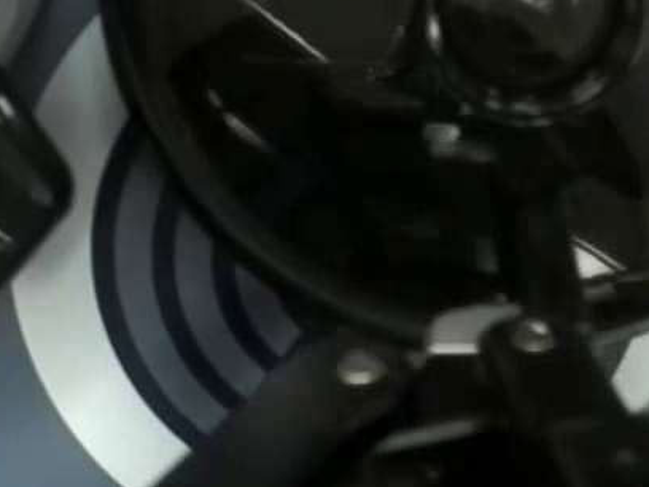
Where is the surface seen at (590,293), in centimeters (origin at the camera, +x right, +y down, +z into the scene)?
(4.2, 0.8, 18.1)

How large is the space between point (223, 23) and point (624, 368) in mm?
88

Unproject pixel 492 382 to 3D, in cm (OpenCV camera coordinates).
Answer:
(1.7, 1.4, 12.1)

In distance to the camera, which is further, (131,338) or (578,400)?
(131,338)

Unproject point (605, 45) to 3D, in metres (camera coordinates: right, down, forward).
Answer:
(0.041, -0.029, 0.165)

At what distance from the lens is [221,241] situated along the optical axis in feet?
0.611

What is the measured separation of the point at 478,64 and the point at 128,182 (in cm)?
6.1

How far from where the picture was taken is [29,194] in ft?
0.450

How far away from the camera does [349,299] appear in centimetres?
18.4

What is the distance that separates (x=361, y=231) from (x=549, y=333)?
0.057 m

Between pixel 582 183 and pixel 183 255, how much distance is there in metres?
0.066

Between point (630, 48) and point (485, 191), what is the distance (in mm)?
31

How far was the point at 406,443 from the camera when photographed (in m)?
0.118

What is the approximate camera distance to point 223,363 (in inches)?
7.99

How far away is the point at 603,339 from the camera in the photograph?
18.4cm

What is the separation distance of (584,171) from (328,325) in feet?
0.161

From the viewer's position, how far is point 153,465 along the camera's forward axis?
21.1 centimetres

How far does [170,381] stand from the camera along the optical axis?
0.205m

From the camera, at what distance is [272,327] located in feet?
0.656
